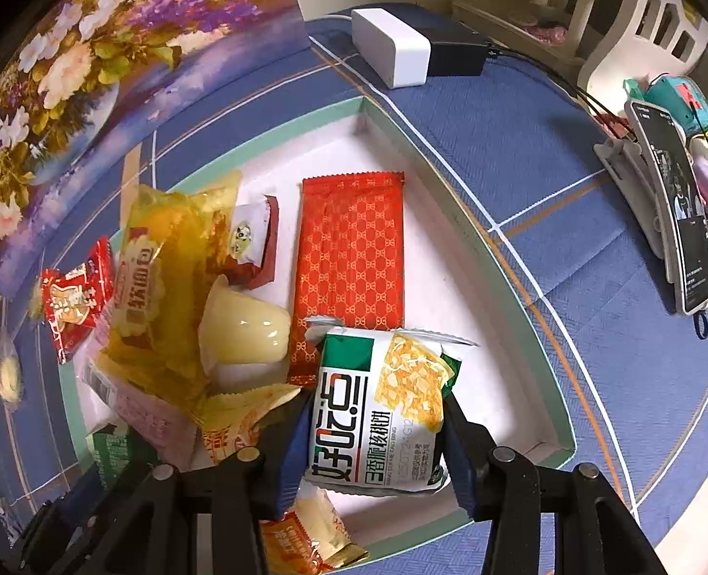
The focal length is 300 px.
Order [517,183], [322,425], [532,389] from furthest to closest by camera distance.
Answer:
[517,183], [532,389], [322,425]

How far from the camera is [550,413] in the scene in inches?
4.20

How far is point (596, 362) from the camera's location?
125 mm

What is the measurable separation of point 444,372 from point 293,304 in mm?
88

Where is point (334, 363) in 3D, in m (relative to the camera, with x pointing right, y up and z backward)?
(-0.007, -0.027, -0.102)

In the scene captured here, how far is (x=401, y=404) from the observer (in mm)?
94

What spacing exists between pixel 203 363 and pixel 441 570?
16.4 cm

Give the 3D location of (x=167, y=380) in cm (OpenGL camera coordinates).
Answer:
(-9.0, -4.1, -11.6)

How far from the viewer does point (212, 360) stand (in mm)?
115

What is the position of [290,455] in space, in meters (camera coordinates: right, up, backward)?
(-0.019, -0.048, -0.076)

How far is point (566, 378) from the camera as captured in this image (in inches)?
4.94

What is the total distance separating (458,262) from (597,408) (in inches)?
4.72

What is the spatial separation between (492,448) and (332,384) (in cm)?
5.7

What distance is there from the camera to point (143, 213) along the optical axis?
0.357 ft

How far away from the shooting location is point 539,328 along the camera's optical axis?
0.14m

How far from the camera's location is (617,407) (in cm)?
11.4

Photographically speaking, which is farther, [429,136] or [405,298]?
[429,136]

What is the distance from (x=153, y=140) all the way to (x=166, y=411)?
0.28 m

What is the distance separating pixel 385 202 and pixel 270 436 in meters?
0.13

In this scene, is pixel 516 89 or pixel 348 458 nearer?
pixel 348 458

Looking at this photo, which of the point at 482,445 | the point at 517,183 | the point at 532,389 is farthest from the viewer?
the point at 517,183

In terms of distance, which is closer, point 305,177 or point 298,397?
point 298,397

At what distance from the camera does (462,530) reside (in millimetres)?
109
